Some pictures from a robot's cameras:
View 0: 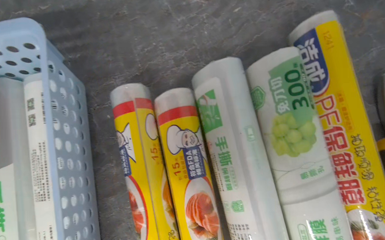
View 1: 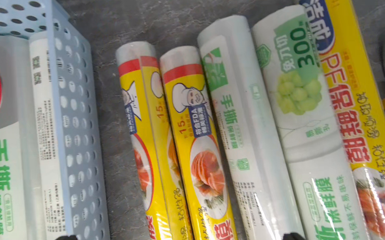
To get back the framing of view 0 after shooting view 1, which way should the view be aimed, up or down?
up
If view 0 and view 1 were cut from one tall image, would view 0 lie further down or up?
up
